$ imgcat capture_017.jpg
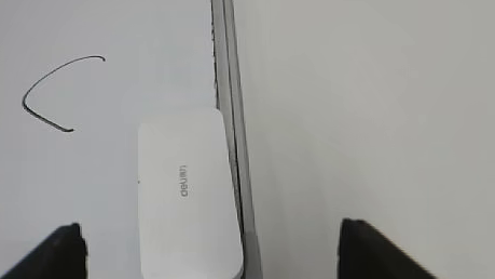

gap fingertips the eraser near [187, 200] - 8.6 inches
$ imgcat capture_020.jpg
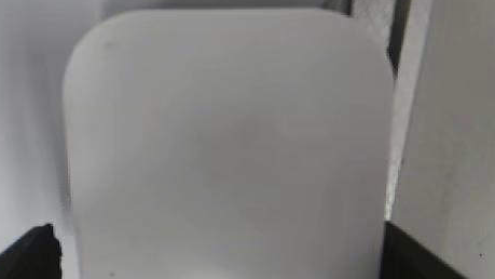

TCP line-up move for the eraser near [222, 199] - right 0.1 inches; up 0.8 inches
